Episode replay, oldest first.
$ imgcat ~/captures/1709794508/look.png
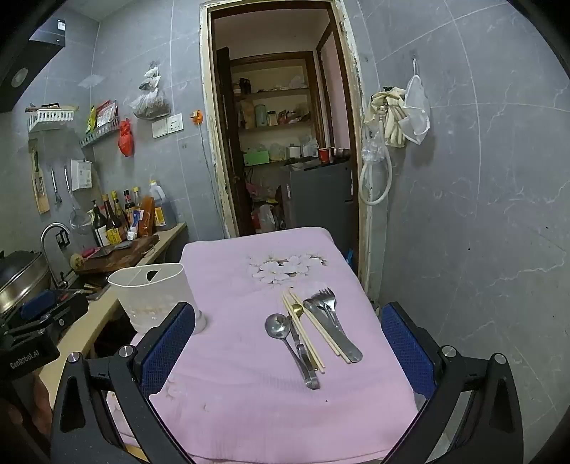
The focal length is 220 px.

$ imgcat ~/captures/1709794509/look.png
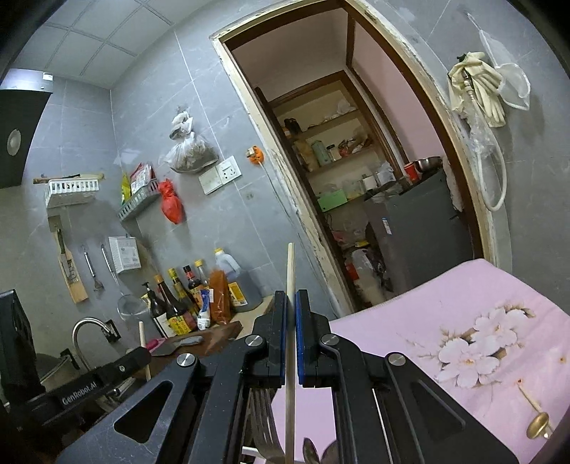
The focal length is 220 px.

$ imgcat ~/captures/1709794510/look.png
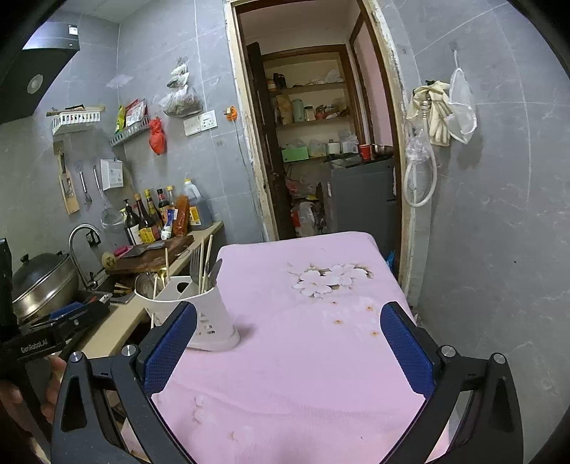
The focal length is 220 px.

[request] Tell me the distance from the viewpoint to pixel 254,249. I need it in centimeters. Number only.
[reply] 69.2
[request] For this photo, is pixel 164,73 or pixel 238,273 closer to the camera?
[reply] pixel 238,273
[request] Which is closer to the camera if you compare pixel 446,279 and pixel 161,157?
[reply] pixel 446,279
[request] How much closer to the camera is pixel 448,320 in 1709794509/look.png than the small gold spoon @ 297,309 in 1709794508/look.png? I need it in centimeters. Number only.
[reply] 11.9
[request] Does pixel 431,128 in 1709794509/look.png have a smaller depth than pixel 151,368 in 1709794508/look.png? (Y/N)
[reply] N
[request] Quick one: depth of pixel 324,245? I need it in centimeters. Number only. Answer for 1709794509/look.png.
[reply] 80.4
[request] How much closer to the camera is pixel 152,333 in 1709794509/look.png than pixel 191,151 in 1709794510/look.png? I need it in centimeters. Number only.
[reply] 17.8
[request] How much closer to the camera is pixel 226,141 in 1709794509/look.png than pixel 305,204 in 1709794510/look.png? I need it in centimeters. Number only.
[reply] 125.1
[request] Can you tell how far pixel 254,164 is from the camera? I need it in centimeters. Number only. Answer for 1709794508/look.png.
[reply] 204.0
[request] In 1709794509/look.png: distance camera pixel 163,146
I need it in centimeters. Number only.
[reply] 81.7
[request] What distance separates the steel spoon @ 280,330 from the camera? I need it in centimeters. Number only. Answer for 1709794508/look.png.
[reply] 35.6
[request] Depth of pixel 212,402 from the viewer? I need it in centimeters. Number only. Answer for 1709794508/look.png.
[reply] 21.4
